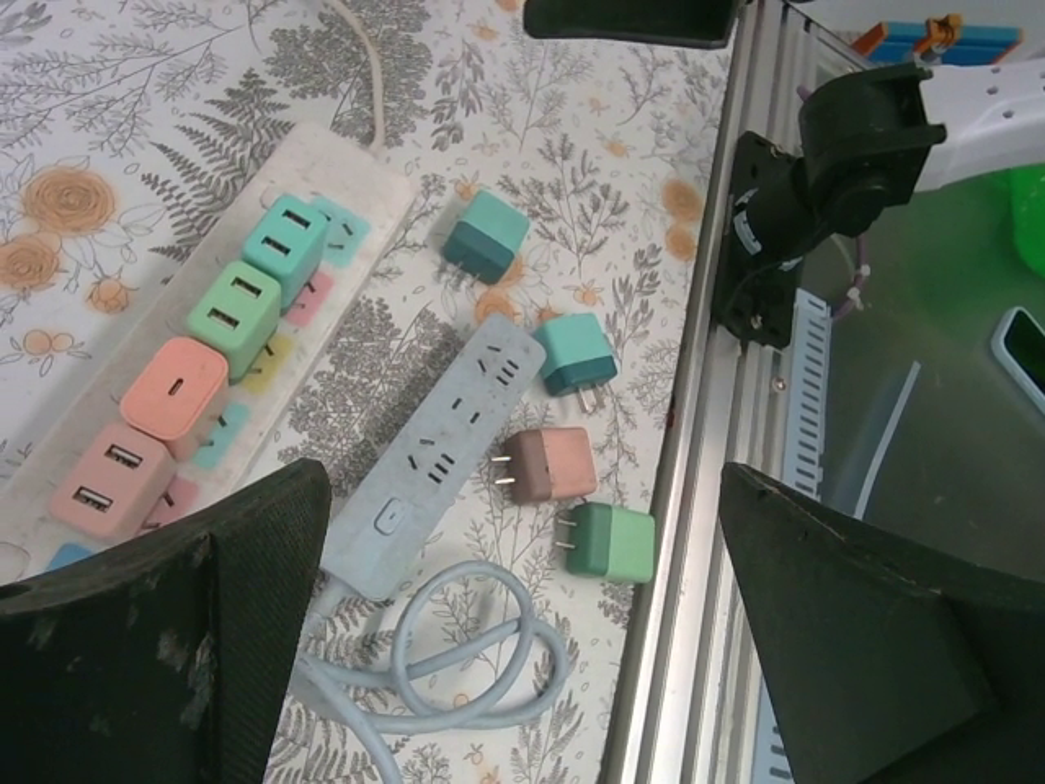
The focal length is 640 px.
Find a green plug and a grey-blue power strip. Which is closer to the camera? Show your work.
Green plug: at (611, 546), depth ≈ 36.4 cm
Grey-blue power strip: at (379, 534), depth ≈ 31.6 cm
Comparison: 31.6 < 36.4
Closer: grey-blue power strip
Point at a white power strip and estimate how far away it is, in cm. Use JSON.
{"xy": [317, 164], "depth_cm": 36.0}
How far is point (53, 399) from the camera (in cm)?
30.3
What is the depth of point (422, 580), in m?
0.34
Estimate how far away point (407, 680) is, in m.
0.30
